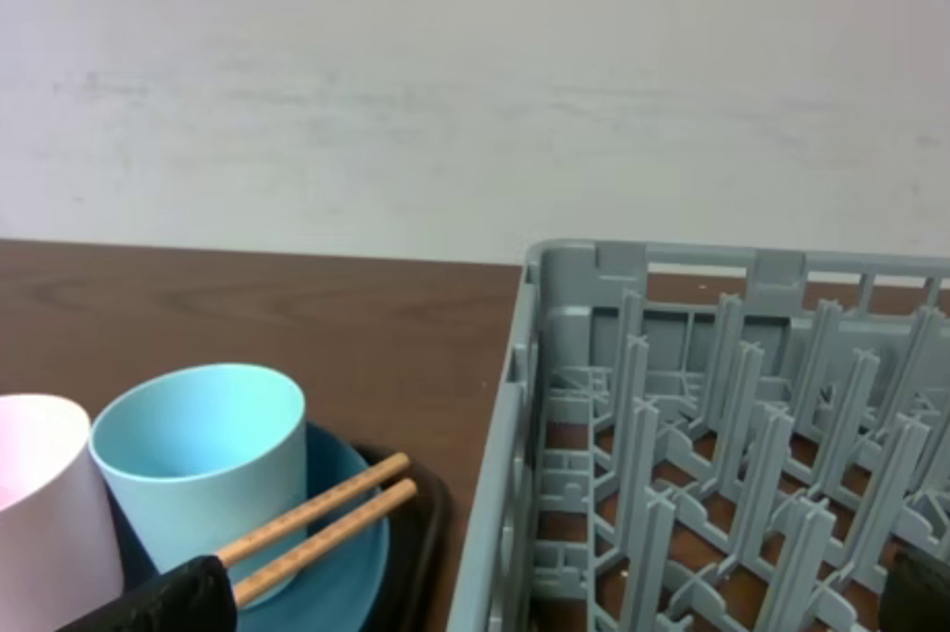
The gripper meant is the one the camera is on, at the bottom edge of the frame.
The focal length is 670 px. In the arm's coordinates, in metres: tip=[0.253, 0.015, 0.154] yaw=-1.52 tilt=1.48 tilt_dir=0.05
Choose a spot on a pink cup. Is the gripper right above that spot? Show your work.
Pink cup: pixel (5, 565)
Spot straight below the gripper: below the picture
Offset right in the picture ≈ -0.178 m
Offset up in the picture ≈ 0.093 m
Picture right, in the arm's axes = (cos(yaw), sin(yaw)) = (cos(-1.52), sin(-1.52)) = (0.051, -0.999)
Picture up, in the arm's axes = (-sin(yaw), cos(yaw)) = (0.999, 0.051)
Move = offset right · picture right + offset up · picture up = -0.178 · (0.051, -0.999) + 0.093 · (0.999, 0.051) = (0.084, 0.183) m
Goal = tip + move = (0.253, 0.015) + (0.084, 0.183) = (0.337, 0.198) m
Distance to move = √(0.084² + 0.183²) = 0.201 m
Lined up (within 0.02 m)? 0.201 ≥ 0.02, so no
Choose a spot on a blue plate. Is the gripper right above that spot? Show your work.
Blue plate: pixel (297, 630)
Spot straight below the gripper: below the picture
Offset right in the picture ≈ -0.100 m
Offset up in the picture ≈ 0.119 m
Picture right, in the arm's axes = (cos(yaw), sin(yaw)) = (cos(-1.52), sin(-1.52)) = (0.051, -0.999)
Picture up, in the arm's axes = (-sin(yaw), cos(yaw)) = (0.999, 0.051)
Move = offset right · picture right + offset up · picture up = -0.100 · (0.051, -0.999) + 0.119 · (0.999, 0.051) = (0.114, 0.106) m
Goal = tip + move = (0.253, 0.015) + (0.114, 0.106) = (0.367, 0.121) m
Distance to move = √(0.114² + 0.106²) = 0.156 m
Lined up (within 0.02 m)? 0.156 ≥ 0.02, so no
